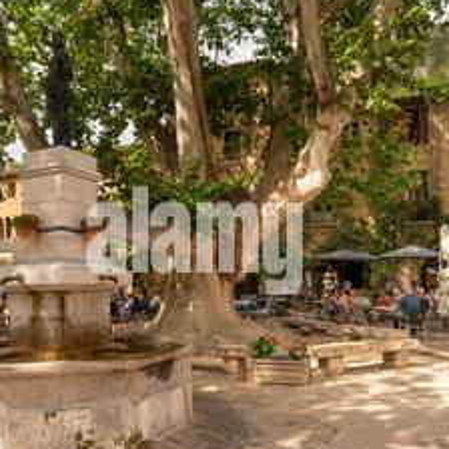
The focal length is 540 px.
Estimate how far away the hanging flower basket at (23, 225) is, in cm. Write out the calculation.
Edge pixels: (10, 223), (39, 223)
Real size ≈ 34.8 cm
Size in pixels = 39 - 10 = 29 px
Distance = focal length * real size / size in pixels = 540 * 34.8 / 29 = 648.0 cm
